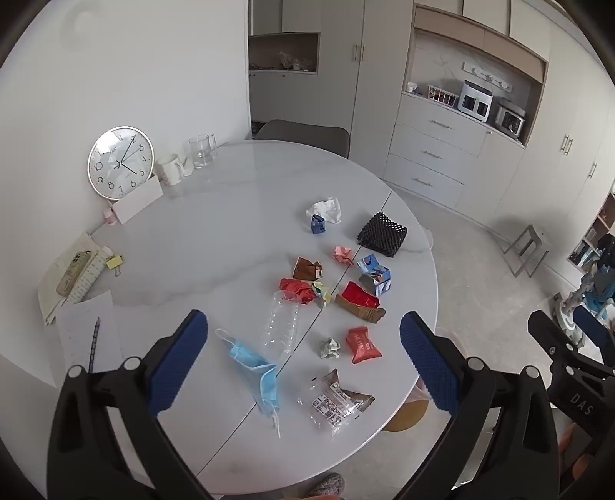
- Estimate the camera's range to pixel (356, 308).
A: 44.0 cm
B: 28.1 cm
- A: 44.0 cm
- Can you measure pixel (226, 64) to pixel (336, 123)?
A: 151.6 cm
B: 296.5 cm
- A: 151.6 cm
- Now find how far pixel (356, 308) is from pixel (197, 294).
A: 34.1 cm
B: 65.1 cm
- A: 34.1 cm
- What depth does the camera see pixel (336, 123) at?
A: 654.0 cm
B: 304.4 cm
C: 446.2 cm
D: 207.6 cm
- D: 207.6 cm
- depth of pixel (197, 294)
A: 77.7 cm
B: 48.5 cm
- B: 48.5 cm
